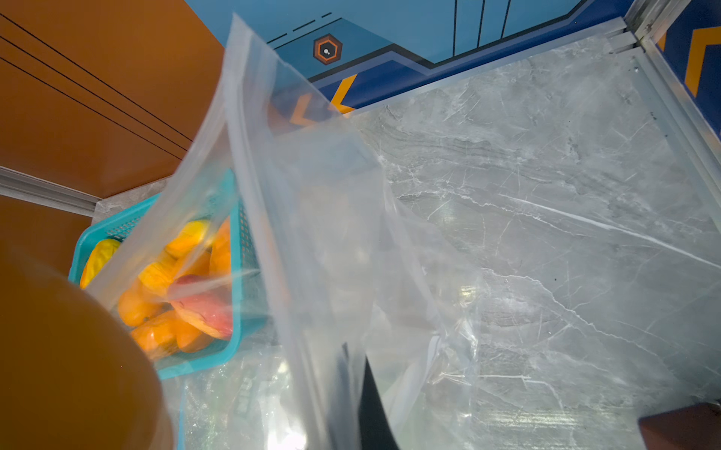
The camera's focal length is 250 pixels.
Pixel (362, 355) — depth? Answer: The camera's distance to pixel (362, 355) comes out to 0.088 meters.
Is pixel (73, 197) in excess of 1.5 meters from the lens? (Y/N) Answer: N
Find the difference in distance from the camera, pixel (173, 170) versus pixel (523, 20). Answer: The additional distance from the camera to pixel (173, 170), beyond pixel (523, 20), is 0.236 meters.
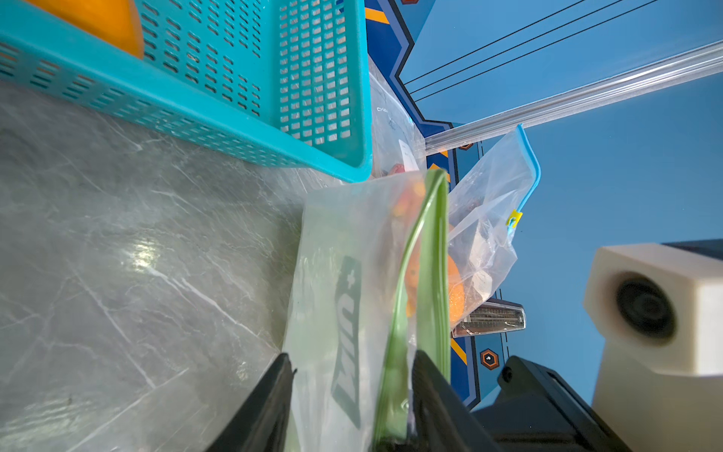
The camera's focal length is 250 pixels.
Pixel (641, 14) — depth? Answer: The camera's distance to pixel (641, 14) comes out to 0.472 meters.
Is pixel (294, 38) in excess of 0.44 meters from the lens? (Y/N) Answer: N
Find the difference in distance from the camera, pixel (591, 174) versus pixel (117, 232). Answer: The additional distance from the camera to pixel (591, 174), beyond pixel (117, 232), is 0.460 meters.
